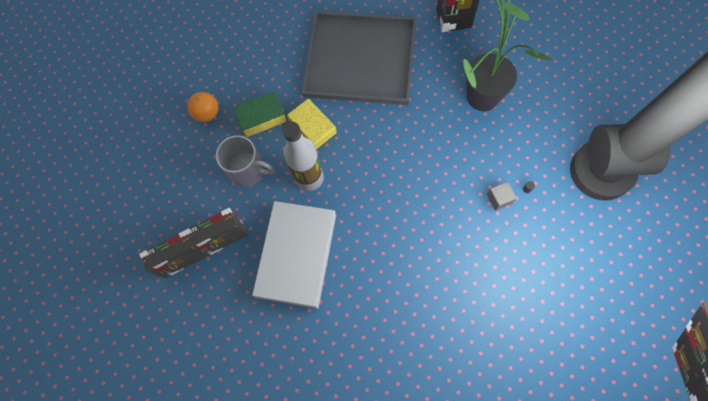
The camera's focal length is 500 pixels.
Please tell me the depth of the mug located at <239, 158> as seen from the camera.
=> 42.1 in
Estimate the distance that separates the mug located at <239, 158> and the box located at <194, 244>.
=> 9.0 in
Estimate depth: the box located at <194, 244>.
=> 36.5 in
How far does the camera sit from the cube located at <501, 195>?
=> 38.6 in
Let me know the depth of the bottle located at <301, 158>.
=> 35.2 in
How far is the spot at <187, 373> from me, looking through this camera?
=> 37.1 in
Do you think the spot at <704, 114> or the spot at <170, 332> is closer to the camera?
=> The spot at <704, 114>
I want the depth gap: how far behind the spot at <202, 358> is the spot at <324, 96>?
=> 5.8 in
